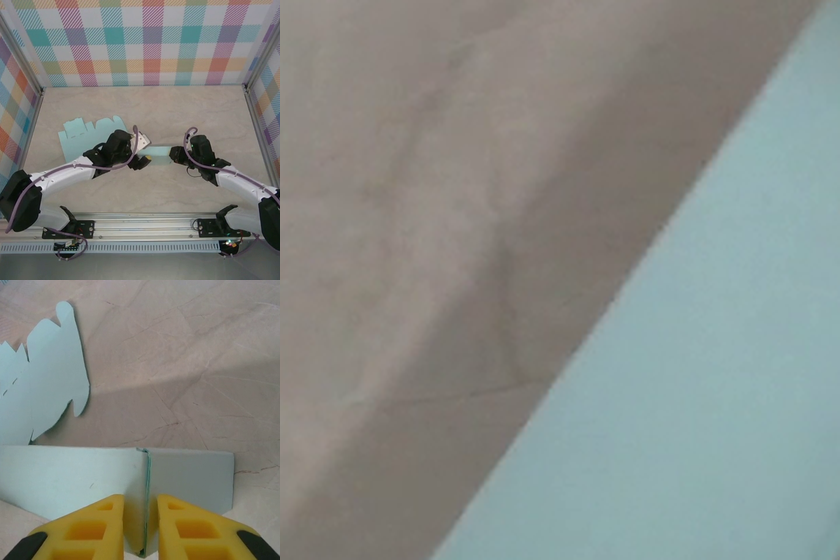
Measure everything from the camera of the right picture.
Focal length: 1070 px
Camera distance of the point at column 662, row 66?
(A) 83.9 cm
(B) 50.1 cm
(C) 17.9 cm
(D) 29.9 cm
(D)

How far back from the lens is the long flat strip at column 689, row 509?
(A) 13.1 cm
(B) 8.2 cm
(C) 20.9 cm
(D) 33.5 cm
(A)

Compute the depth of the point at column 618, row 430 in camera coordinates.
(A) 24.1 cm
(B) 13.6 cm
(B)

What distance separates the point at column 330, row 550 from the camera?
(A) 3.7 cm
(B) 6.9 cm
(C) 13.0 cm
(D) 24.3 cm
(D)

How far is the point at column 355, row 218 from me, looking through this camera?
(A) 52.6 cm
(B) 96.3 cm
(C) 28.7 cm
(C)

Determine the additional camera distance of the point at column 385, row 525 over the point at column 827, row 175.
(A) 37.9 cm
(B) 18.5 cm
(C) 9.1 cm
(C)

